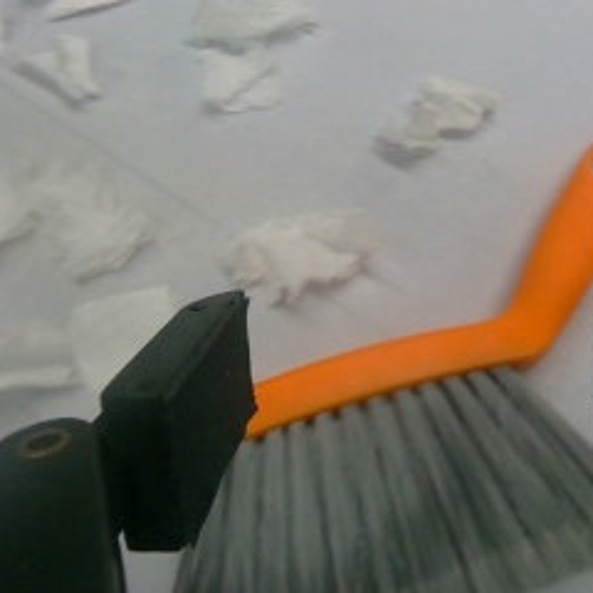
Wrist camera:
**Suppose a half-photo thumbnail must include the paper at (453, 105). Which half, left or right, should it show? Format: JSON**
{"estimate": "right"}

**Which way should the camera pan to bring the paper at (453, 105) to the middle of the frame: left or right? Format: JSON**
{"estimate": "right"}

